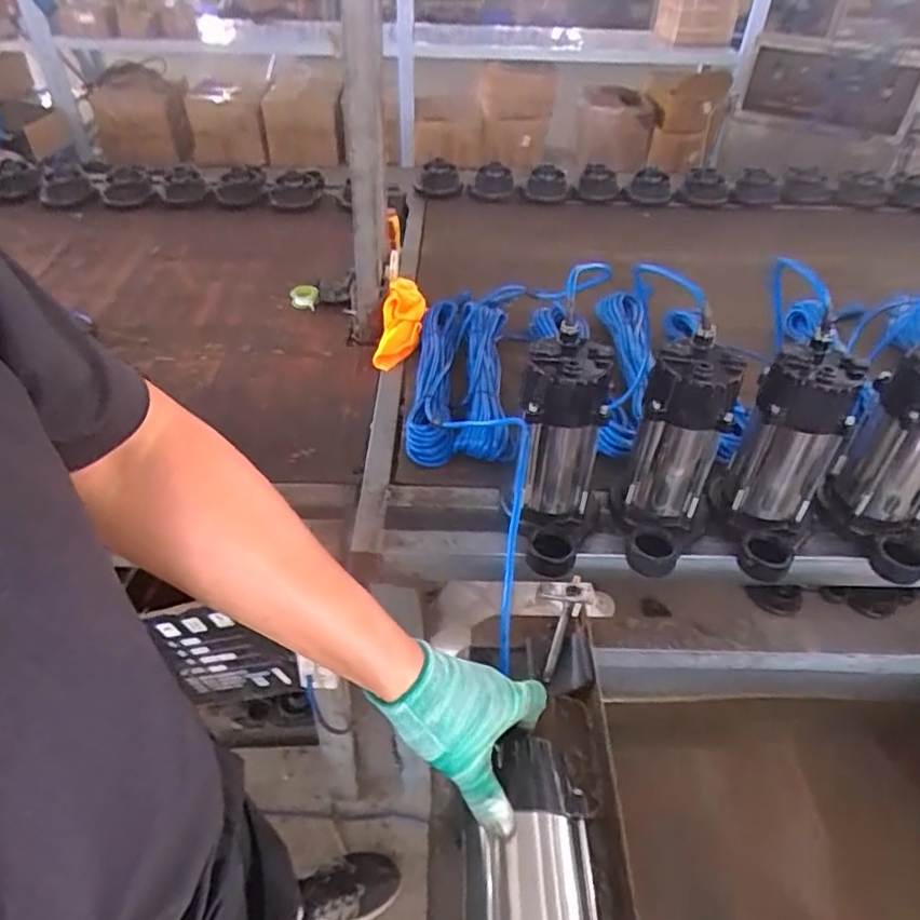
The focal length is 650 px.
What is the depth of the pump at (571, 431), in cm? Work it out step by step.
Endpoints: (575, 325), (542, 576)
True span ≈ 28.3 cm
Span in pixels = √((575 - 542)² + (576 - 325)²) = 253 px
Depth = focal length · true span / span in pixels = 650 · 28.3 / 253 = 72.7 cm
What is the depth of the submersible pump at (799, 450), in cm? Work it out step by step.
Endpoints: (832, 343), (737, 563)
True span ≈ 26.8 cm
Span in pixels = √((832 - 737)² + (563 - 343)²) = 240 px
Depth = focal length · true span / span in pixels = 650 · 26.8 / 240 = 72.6 cm
